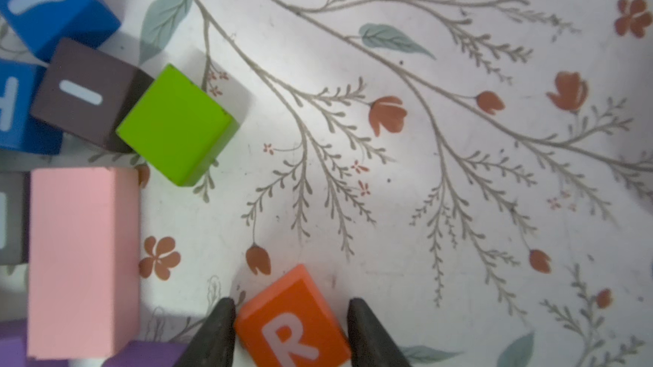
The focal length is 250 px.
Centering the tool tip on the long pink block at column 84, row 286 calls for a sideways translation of 0.07 m left.
